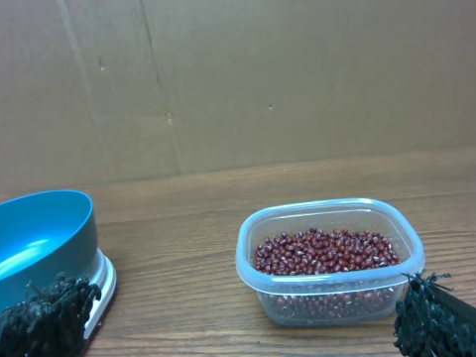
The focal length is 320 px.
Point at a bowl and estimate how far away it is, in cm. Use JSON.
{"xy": [325, 298], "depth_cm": 25.5}
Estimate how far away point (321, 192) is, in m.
0.503
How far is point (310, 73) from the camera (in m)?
0.561
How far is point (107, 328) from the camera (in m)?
0.319
